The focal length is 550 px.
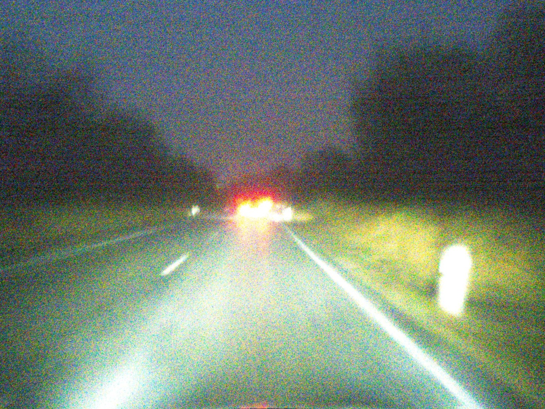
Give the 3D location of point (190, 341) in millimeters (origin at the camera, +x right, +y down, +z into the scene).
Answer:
(-922, 1469, 6193)

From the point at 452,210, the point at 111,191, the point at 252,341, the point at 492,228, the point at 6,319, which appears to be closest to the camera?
the point at 252,341

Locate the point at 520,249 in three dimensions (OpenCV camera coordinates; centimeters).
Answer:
(575, 99, 1284)

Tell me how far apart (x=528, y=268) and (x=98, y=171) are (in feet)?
125

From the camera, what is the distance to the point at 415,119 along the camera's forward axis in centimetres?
2352

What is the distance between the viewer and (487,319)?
7.56 m

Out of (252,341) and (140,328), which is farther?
(140,328)

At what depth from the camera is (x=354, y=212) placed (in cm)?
3712

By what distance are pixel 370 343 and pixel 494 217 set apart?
1141 centimetres

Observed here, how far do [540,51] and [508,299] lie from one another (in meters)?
4.97

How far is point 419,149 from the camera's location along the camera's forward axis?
77.9ft

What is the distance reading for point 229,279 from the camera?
11.0 metres

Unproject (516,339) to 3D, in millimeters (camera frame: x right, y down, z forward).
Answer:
(2902, 1528, 6581)

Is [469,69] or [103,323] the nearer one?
[103,323]

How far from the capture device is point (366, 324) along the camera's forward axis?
7052mm

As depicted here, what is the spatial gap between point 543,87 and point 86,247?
14.3 meters

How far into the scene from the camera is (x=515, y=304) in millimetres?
10640

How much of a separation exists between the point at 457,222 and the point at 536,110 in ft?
18.6

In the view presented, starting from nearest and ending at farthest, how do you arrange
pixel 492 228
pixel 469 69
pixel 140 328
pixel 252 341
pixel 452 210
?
pixel 252 341, pixel 140 328, pixel 492 228, pixel 469 69, pixel 452 210

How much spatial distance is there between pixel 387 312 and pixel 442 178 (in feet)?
48.0

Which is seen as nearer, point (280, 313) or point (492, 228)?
point (280, 313)

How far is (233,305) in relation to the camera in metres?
8.24

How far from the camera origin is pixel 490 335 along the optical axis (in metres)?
6.70
